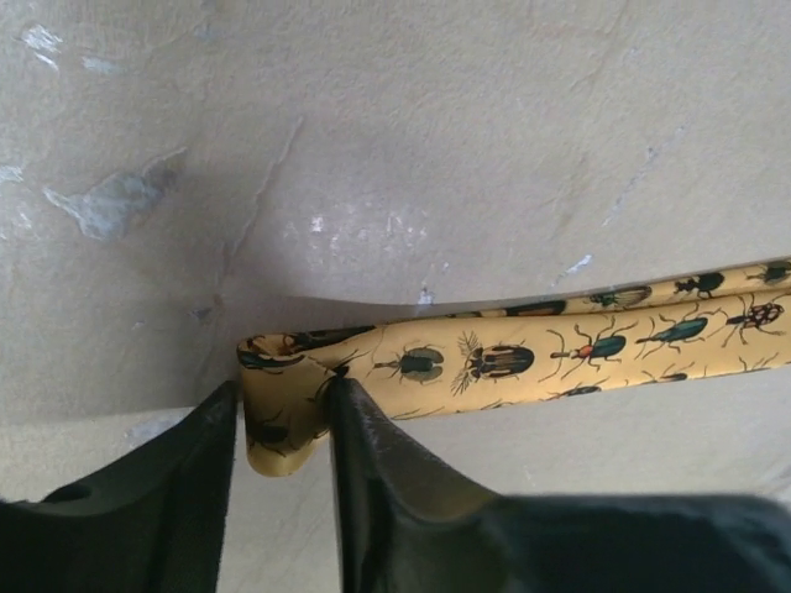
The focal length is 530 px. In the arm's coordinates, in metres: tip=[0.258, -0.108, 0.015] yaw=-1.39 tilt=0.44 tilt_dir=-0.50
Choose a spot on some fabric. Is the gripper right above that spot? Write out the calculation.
Fabric: pixel (739, 320)
Going straight down, the gripper lands at: (292, 391)
Offset right in the picture ~ 0.169 m
Offset up in the picture ~ -0.003 m
Picture right, in the arm's axes = (cos(yaw), sin(yaw)) = (cos(-1.39), sin(-1.39)) = (0.180, -0.984)
Picture up, in the arm's axes = (-sin(yaw), cos(yaw)) = (0.984, 0.180)
Move = offset right * picture right + offset up * picture up = 0.169 * (0.180, -0.984) + (-0.003) * (0.984, 0.180) = (0.027, -0.167) m
Goal = tip + move = (0.258, -0.108) + (0.027, -0.167) = (0.285, -0.275) m
Length of the move = sqrt(0.027**2 + (-0.167)**2) = 0.169 m
Lined up (within 0.02 m)? 0.169 >= 0.02, so no
